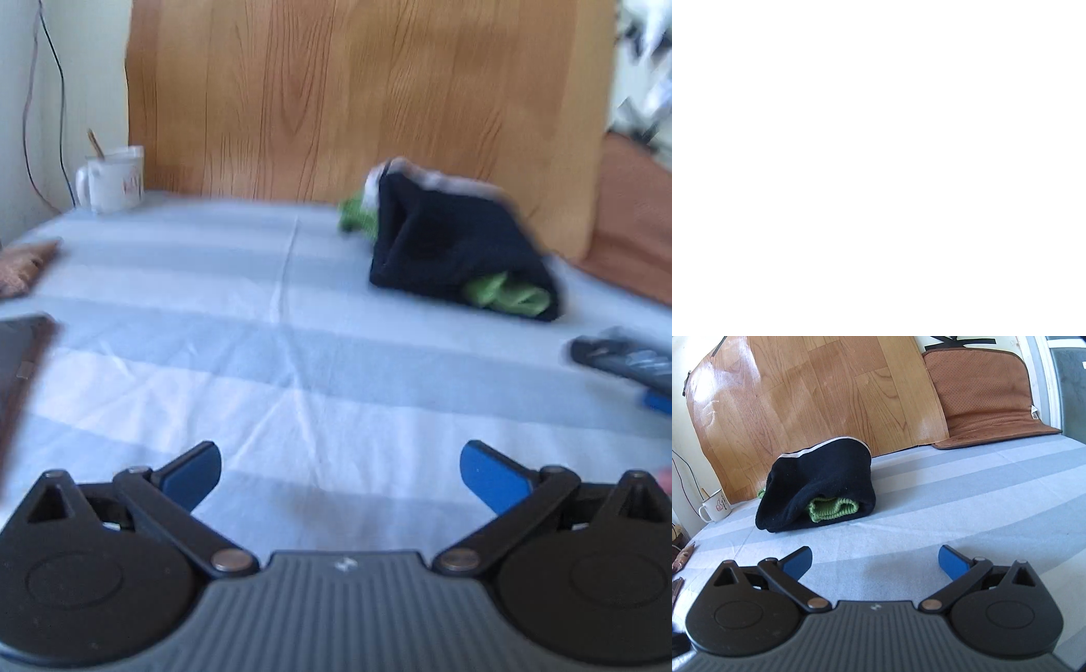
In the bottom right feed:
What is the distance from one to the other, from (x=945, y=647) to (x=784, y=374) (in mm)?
546

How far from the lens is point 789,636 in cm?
4.1

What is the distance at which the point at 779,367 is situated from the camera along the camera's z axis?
35.2 centimetres

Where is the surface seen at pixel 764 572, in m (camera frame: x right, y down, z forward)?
(-0.051, 0.031, 0.073)

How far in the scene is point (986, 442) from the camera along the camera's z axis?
0.384 metres

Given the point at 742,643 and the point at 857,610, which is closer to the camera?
the point at 742,643

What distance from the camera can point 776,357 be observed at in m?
0.338

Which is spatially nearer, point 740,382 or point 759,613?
point 759,613

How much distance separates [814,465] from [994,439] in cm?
39.2

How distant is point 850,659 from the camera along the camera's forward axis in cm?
3.6

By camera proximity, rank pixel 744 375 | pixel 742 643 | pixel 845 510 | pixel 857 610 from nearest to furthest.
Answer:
pixel 742 643 < pixel 857 610 < pixel 845 510 < pixel 744 375

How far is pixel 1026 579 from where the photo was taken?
64 millimetres

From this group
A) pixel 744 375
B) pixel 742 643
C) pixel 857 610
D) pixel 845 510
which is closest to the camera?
pixel 742 643

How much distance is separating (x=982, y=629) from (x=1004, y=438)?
1.530ft

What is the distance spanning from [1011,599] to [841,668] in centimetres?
6.0

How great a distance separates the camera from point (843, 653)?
0.124ft

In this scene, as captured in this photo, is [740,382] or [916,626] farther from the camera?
[740,382]

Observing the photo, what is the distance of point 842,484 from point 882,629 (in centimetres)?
20.3

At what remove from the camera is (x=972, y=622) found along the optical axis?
1.78 inches

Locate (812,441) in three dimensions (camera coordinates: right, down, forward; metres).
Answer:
(-0.158, -0.156, 0.438)

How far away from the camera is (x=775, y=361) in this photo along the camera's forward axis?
0.344m

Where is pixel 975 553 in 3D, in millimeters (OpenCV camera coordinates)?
(94, 46, 161)

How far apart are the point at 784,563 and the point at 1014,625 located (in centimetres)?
10.6
